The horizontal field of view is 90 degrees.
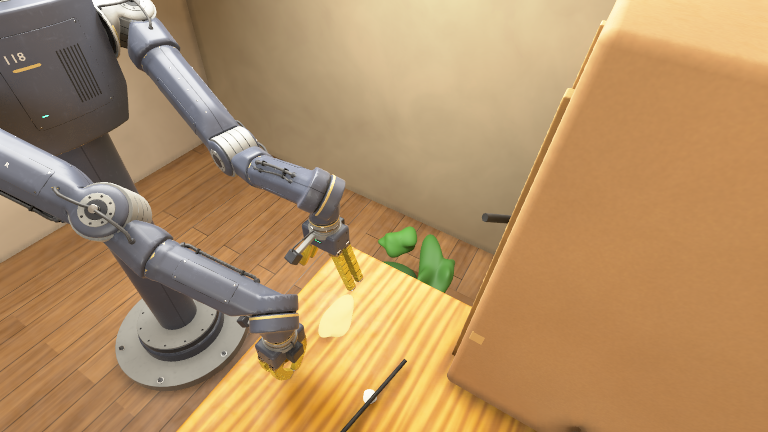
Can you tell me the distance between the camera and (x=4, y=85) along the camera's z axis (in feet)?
2.563

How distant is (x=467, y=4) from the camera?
1.479 meters

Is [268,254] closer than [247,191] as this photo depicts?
Yes

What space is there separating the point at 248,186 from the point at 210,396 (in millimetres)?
1756

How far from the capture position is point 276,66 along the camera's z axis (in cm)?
217.2

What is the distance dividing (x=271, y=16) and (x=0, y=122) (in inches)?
57.12

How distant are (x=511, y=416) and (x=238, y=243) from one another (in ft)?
5.513

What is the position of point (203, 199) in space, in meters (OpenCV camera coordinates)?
(-1.094, -0.100, 2.345)

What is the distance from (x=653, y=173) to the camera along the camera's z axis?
416mm

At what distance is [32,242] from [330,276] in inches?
75.11

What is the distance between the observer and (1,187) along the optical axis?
0.665 metres

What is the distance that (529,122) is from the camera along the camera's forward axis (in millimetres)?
1633

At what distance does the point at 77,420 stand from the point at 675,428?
1.891m

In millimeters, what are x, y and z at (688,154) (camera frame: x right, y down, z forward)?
(306, -62, 389)

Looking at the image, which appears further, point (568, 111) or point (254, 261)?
point (254, 261)

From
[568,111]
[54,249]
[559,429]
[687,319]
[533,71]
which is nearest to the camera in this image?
[568,111]

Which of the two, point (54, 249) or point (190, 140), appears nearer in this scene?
point (54, 249)

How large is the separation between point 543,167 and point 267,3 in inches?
76.43

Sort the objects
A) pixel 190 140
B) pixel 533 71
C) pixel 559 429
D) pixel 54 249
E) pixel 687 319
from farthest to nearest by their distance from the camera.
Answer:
pixel 190 140
pixel 54 249
pixel 533 71
pixel 559 429
pixel 687 319

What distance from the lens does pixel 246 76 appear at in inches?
92.35

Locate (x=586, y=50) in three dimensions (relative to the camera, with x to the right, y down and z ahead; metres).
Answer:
(0.718, -0.587, 1.372)

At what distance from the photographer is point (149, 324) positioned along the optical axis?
1.612m

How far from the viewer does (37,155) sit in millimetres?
677
